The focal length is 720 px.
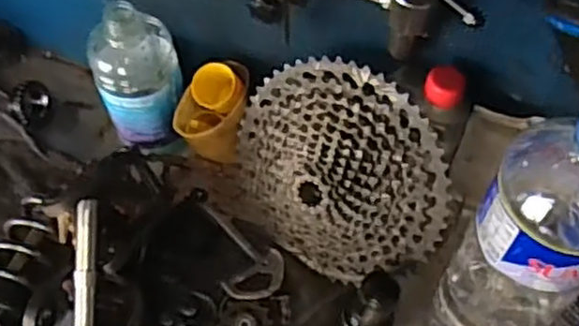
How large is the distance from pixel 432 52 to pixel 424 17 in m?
0.06

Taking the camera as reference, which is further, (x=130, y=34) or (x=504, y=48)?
(x=130, y=34)

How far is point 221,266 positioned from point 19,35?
1.112ft

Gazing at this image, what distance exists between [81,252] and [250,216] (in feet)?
0.54

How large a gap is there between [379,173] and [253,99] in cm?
13.5

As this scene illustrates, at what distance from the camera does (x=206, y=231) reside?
26.67 inches

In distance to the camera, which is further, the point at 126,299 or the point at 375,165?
the point at 126,299

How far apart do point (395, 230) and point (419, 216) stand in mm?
24

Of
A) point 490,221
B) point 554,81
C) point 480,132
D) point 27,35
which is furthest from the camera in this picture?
point 27,35

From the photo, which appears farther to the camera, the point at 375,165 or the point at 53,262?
the point at 53,262

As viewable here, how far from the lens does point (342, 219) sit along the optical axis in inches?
22.79

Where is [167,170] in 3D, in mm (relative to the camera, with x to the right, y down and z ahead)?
(-116, 8, 692)

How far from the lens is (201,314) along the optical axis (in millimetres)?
621

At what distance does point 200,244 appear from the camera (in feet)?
2.21

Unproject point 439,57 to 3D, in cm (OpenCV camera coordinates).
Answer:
(12.0, -8.4, 56.2)

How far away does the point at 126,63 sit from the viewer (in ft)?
2.02

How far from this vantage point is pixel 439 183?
0.55 m

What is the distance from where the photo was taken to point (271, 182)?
0.62 m

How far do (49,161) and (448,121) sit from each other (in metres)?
0.39

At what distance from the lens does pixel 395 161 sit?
1.825 feet

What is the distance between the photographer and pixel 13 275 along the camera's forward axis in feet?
2.02

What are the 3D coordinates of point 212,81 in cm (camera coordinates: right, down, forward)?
(-6.8, -7.2, 63.7)

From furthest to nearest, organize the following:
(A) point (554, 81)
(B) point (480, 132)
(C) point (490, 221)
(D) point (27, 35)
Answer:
1. (D) point (27, 35)
2. (B) point (480, 132)
3. (A) point (554, 81)
4. (C) point (490, 221)
